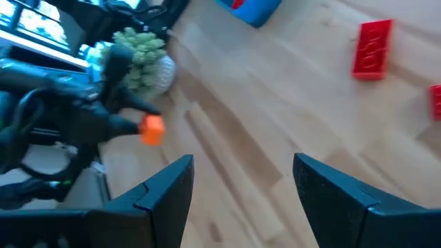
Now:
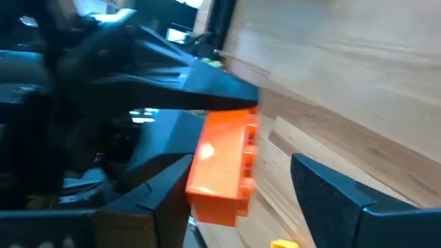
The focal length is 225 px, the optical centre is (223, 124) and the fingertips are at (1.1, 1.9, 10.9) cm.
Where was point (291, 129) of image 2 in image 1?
[201, 113]
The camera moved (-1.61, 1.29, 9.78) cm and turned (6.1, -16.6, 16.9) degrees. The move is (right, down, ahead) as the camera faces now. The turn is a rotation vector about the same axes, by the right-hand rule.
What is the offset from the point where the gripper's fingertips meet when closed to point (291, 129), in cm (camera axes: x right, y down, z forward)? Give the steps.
Match in image 1: (201, 113)
Lens distortion: small
With the camera's turn undone = (201, 113) rotated by (-6.1, 16.6, -16.9) degrees = (267, 134)
Parallax in x = 267 - 291 = -24 px
Pixels from centre = 267 - 223 = 44 px
Depth = (focal length × move right - pixels from centre × move ahead) / parallax = (225 × (-1.61) - 44 × 9.78) / (-24) = (-362.25 - 430.32) / (-24) = -792.57 / (-24) = 33.0 cm
Right of the camera = (x - centre x) × depth / focal length = (291 - 223) × 33.0 / 225 = 10.0 cm
Down from the camera = (y - centre y) × depth / focal length = (129 - 124) × 33.0 / 225 = 0.7 cm
Offset = (right, down, depth) - fingertips = (10.0, 0.7, 33.0) - (1.1, 1.9, 10.9) = (8.9, -1.2, 22.1) cm
Between the fingers? no
